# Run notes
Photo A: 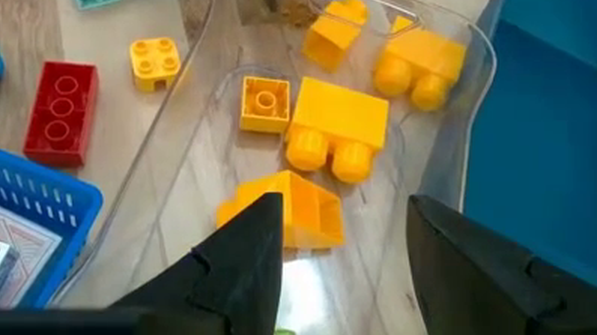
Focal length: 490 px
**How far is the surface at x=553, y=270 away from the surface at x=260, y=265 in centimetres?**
4.3 cm

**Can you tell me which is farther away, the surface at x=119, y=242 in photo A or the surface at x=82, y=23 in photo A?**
The surface at x=82, y=23 in photo A

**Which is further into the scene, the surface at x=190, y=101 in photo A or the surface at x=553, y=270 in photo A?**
The surface at x=190, y=101 in photo A

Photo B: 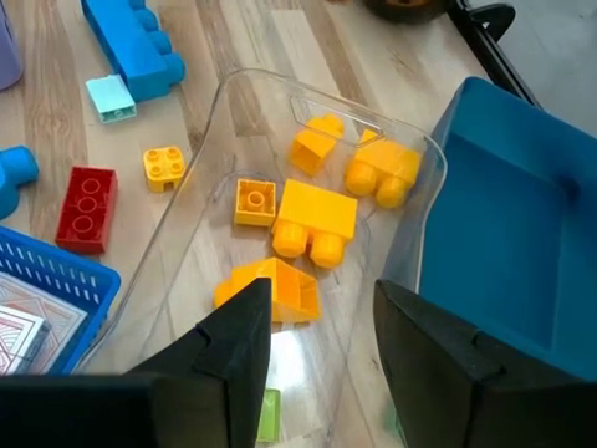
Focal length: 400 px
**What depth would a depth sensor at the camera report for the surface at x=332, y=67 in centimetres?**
47.5 cm

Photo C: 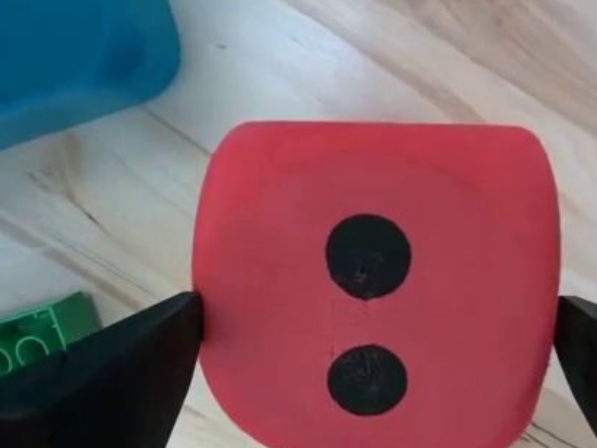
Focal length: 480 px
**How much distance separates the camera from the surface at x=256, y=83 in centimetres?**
17.9 cm

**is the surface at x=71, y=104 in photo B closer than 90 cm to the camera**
Yes

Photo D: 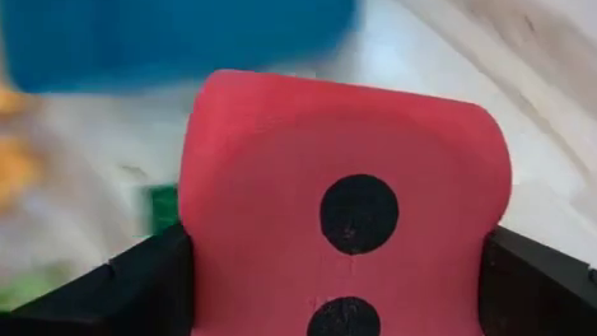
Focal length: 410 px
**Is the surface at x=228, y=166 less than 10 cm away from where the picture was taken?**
Yes

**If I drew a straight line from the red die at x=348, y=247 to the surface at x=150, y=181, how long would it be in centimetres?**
21.3 cm

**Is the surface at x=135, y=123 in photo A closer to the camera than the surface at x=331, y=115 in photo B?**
Yes

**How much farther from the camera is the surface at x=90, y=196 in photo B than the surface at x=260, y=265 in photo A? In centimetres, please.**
22.6 cm

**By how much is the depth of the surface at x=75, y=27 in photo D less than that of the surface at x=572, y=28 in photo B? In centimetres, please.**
229.0 cm

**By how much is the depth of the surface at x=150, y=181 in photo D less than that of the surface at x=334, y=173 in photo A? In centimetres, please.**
5.9 cm

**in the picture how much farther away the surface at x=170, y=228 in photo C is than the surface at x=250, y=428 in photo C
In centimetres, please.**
8.3 cm

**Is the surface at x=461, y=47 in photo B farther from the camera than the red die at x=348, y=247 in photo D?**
Yes

